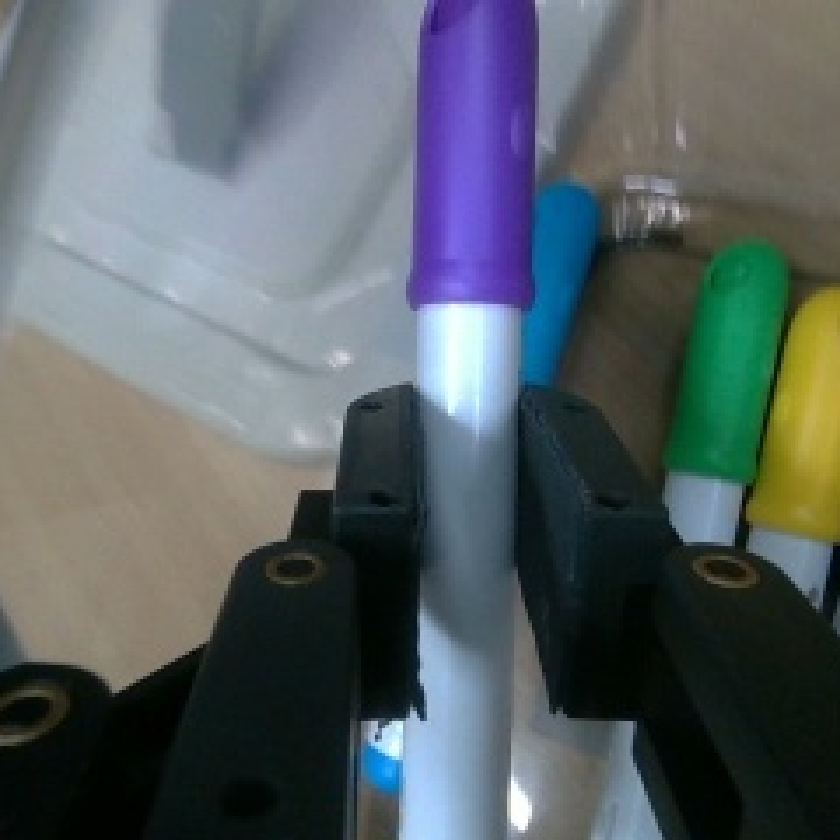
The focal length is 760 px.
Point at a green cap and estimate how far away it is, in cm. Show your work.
Location: (743, 288)
Edge pixels: (708, 474), (751, 244)
Span in pixels = √((751 − 708)² + (474 − 244)²) = 234 px
True span ≈ 4.6 cm
Depth = focal length × true span ÷ span in pixels = 760 × 4.6 ÷ 234 = 14.9 cm
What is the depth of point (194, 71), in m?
0.180
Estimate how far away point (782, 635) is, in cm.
6.3
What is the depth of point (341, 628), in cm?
6.5
